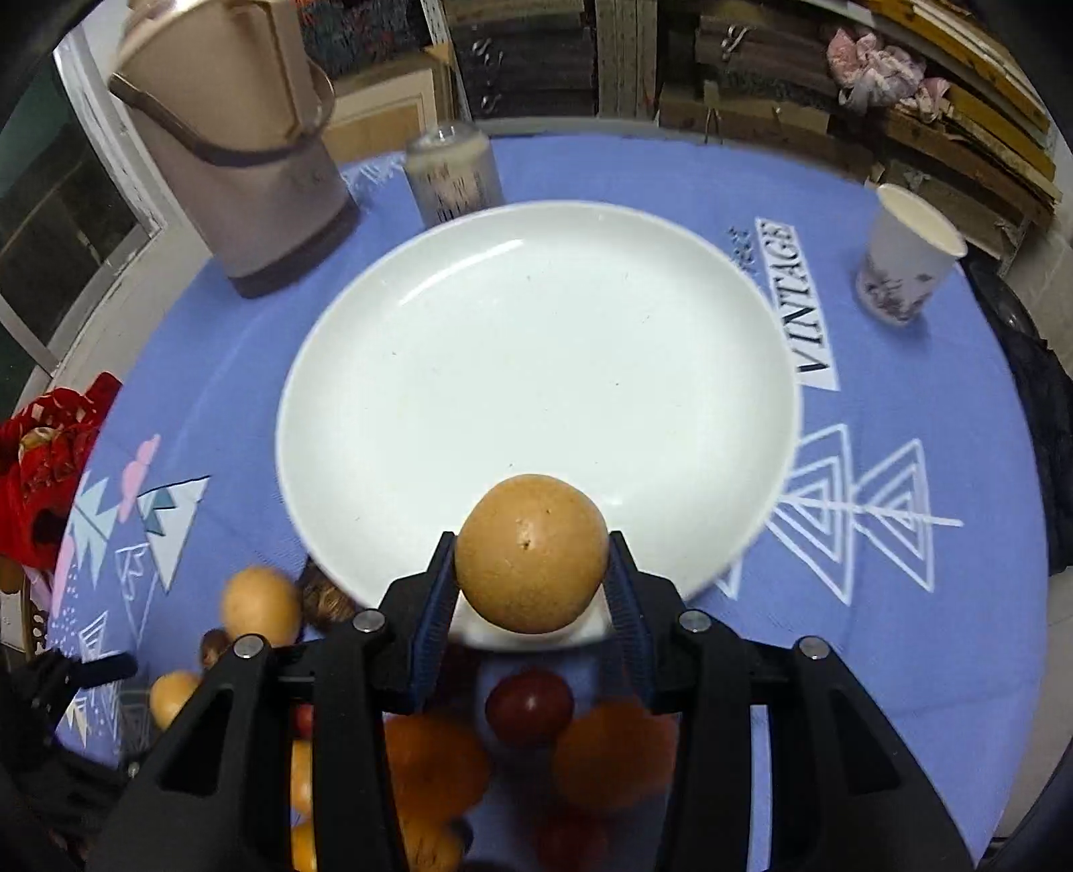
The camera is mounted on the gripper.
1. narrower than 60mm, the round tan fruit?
yes
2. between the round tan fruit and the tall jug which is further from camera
Looking at the round tan fruit and the tall jug, the one further back is the tall jug.
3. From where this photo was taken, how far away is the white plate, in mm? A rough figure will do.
From the lens, the white plate is about 210mm away.
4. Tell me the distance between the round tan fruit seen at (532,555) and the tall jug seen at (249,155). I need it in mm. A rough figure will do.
The round tan fruit and the tall jug sit about 339mm from each other.
